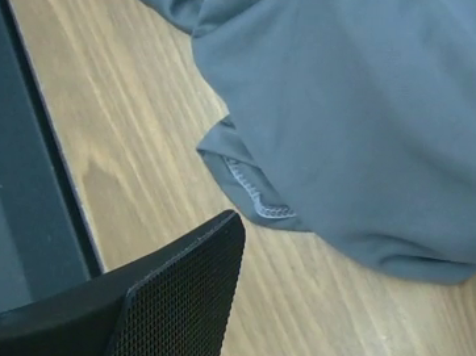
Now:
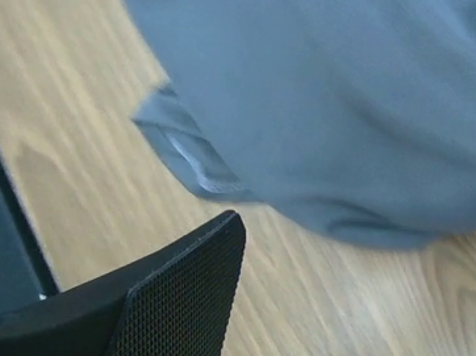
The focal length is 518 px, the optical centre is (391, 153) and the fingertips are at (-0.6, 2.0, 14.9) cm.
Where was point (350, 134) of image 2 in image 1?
[404, 170]
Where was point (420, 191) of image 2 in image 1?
[468, 225]
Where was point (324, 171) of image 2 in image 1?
[377, 203]
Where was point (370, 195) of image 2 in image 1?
[420, 226]
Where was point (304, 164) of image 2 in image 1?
[359, 196]
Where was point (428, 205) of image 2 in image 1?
[474, 238]
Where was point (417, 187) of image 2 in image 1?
[465, 220]
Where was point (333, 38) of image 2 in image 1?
[390, 82]
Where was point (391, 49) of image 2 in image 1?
[446, 93]
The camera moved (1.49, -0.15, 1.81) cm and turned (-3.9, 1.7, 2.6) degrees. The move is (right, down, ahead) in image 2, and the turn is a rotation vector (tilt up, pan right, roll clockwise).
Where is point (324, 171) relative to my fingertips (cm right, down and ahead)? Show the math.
Same point in image 1: (377, 203)
Lens distortion: small
With the camera's turn undone = (377, 203) rotated by (3.9, -1.7, -2.6) degrees = (363, 169)
Disparity in x = 363 - 324 = 39 px
Pixels from centre = 363 - 391 = -28 px
Depth = (focal length · move right - pixels from centre · move ahead) / disparity = (518 · 1.49 - (-28) · 1.81) / 39 = (771.82 - (-50.68)) / 39 = 822.5 / 39 = 21.1 cm
Right of the camera = (x - centre x) · depth / focal length = (324 - 391) · 21.1 / 518 = -2.7 cm
Down from the camera = (y - centre y) · depth / focal length = (171 - 153) · 21.1 / 518 = 0.7 cm
From the fingertips = (right, down, depth) - fingertips = (-2.7, 0.7, 21.1) - (-0.6, 2.0, 14.9) = (-2.1, -1.3, 6.2) cm
Between the fingers? no
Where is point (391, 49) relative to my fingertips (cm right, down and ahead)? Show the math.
Same point in image 1: (446, 93)
Lens distortion: small
With the camera's turn undone = (446, 93) rotated by (3.9, -1.7, -2.6) degrees = (427, 55)
Disparity in x = 427 - 391 = 36 px
Pixels from centre = 427 - 391 = 36 px
Depth = (focal length · move right - pixels from centre · move ahead) / disparity = (518 · 1.49 - 36 · 1.81) / 36 = (771.82 - 65.16) / 36 = 706.66 / 36 = 19.6 cm
Right of the camera = (x - centre x) · depth / focal length = (391 - 391) · 19.6 / 518 = 0.0 cm
Down from the camera = (y - centre y) · depth / focal length = (49 - 153) · 19.6 / 518 = -3.9 cm
From the fingertips = (right, down, depth) - fingertips = (0.0, -3.9, 19.6) - (-0.6, 2.0, 14.9) = (0.6, -5.9, 4.7) cm
Between the fingers? no
